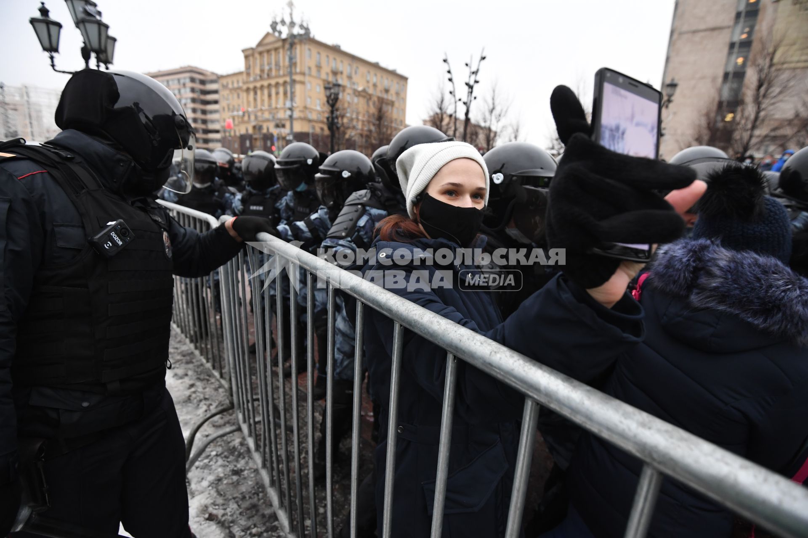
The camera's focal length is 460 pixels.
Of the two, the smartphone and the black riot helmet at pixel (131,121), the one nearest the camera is the smartphone.
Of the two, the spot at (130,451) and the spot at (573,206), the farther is the spot at (130,451).
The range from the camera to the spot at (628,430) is 17 in.
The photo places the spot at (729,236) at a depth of 33 in.
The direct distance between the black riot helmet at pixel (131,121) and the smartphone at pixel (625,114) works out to 38 in.
